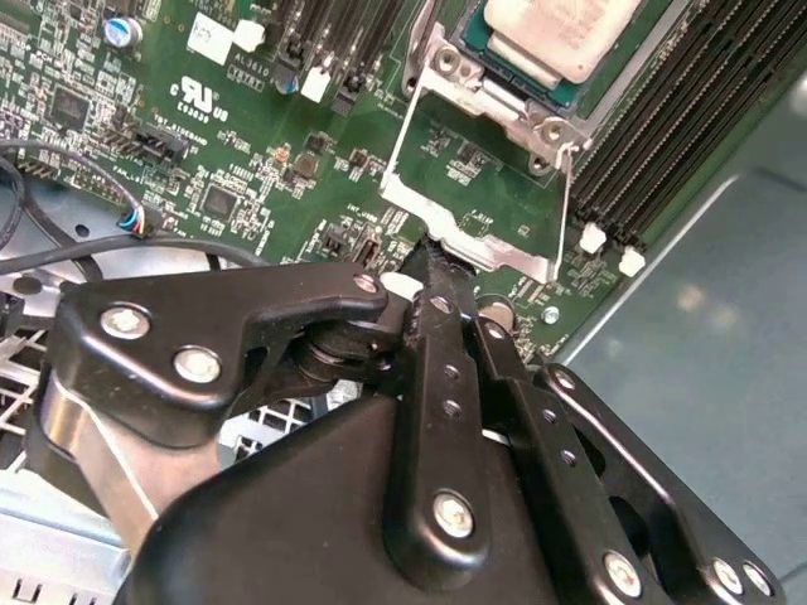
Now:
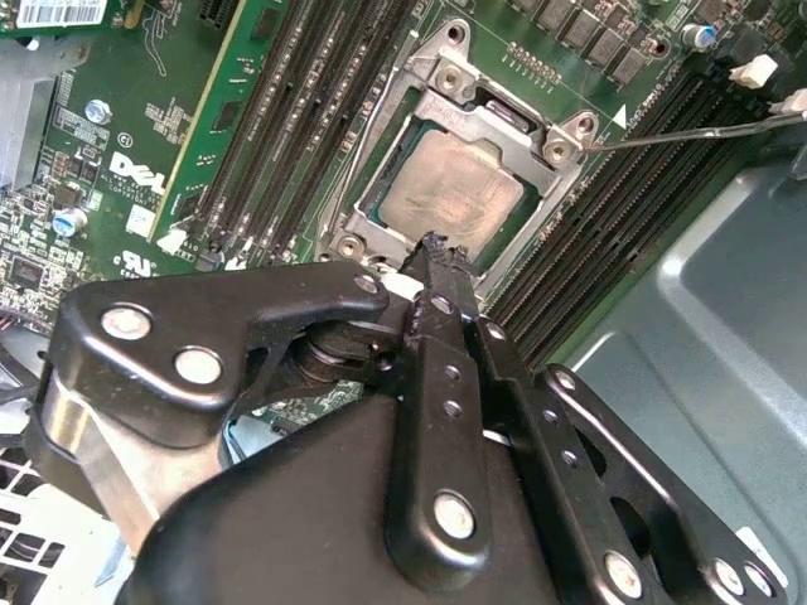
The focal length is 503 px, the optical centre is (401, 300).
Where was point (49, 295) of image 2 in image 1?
[95, 138]
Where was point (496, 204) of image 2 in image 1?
[618, 2]
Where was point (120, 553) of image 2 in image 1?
hidden
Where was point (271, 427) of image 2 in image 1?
hidden
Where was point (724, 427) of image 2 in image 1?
out of view
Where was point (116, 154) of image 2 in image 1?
out of view
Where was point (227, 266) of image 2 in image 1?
[309, 75]
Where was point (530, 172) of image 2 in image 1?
out of view
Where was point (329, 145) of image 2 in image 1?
out of view
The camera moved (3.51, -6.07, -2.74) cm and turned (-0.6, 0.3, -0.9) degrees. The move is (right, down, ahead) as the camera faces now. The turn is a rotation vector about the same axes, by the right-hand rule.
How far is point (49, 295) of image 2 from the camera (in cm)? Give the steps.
In image 1: (95, 138)
Lens distortion: small
Corrected for the turn = (95, 138) rotated by (0.6, -0.3, 0.9) degrees = (93, 127)
Parallax in y = 127 - 295 = -168 px
Pixels from centre = 127 - 300 = -173 px
Depth = (focal length * move down - pixels from centre * move ahead) / parallax = (503 * (-6.07) - (-173) * (-2.74)) / (-168) = (-3053.21 - 474.02) / (-168) = -3527.23 / (-168) = 21.0 cm
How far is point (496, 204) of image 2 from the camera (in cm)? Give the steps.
In image 1: (618, 2)
Lens distortion: small
Corrected for the turn = (618, 2) rotated by (0.6, -0.3, 0.9) degrees = (621, -1)
Parallax in y = -1 - 204 = -205 px
Pixels from centre = -1 - 300 = -301 px
Depth = (focal length * move down - pixels from centre * move ahead) / parallax = (503 * (-6.07) - (-301) * (-2.74)) / (-205) = (-3053.21 - 824.74) / (-205) = -3877.95 / (-205) = 18.9 cm
